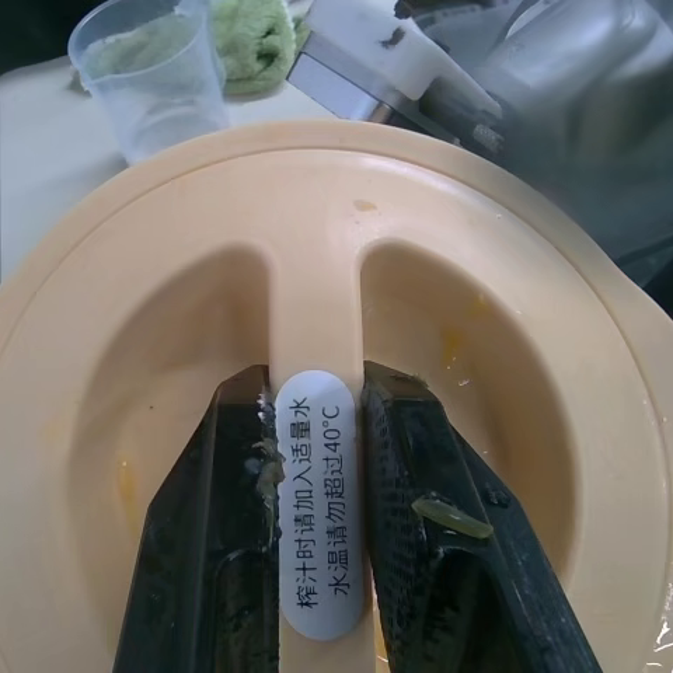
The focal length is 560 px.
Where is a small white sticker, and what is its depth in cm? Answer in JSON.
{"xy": [321, 561], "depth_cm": 8.0}
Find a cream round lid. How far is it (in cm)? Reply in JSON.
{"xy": [299, 246], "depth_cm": 10.0}
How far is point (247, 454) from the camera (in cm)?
6.9
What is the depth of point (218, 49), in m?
0.444
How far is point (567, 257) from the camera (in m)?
0.109
